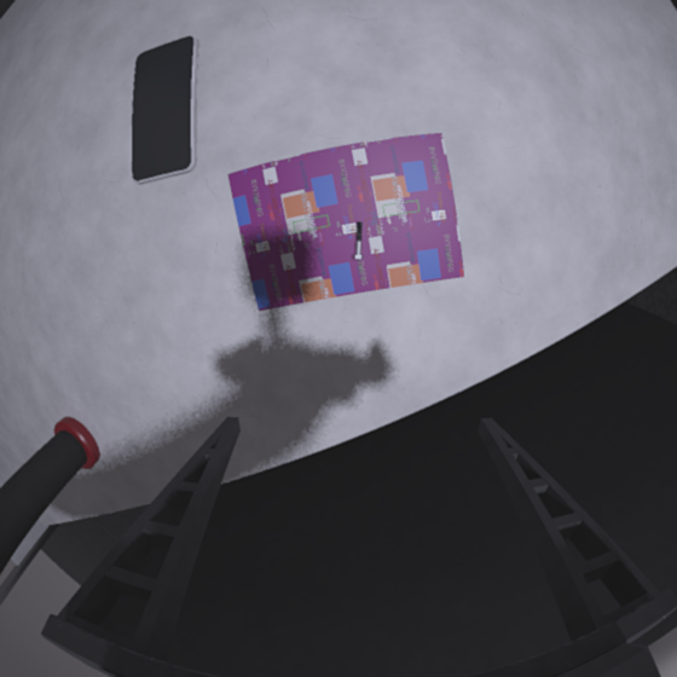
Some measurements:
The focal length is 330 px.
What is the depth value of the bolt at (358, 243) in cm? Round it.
25 centimetres
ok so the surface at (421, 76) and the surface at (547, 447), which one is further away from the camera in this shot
the surface at (547, 447)
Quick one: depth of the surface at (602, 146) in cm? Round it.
23 centimetres
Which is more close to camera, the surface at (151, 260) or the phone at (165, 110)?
the phone at (165, 110)
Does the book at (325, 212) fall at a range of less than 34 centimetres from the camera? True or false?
true
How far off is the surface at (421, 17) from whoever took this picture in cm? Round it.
20 centimetres
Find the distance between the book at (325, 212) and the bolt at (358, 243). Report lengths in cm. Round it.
4 centimetres
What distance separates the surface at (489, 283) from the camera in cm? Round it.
29 centimetres
